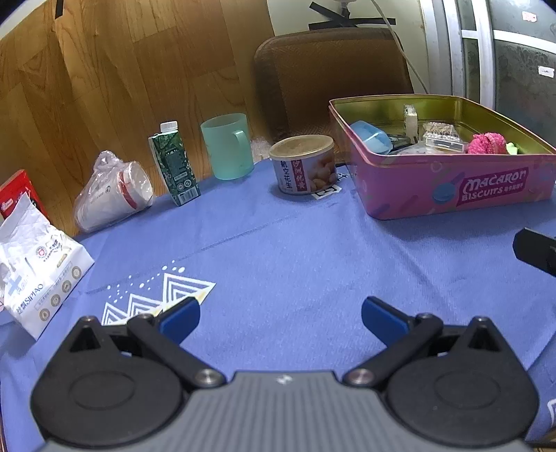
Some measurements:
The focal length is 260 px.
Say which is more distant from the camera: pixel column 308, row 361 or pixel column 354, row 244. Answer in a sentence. Pixel column 354, row 244 is further.
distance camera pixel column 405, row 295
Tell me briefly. Approximately 180 millimeters.
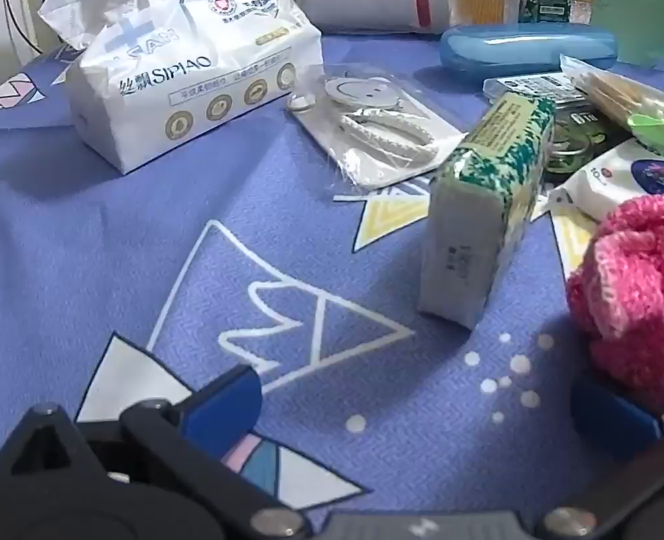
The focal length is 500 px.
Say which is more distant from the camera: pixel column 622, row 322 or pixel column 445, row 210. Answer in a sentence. Pixel column 445, row 210 is further.
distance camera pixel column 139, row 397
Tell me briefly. Approximately 155 millimeters.
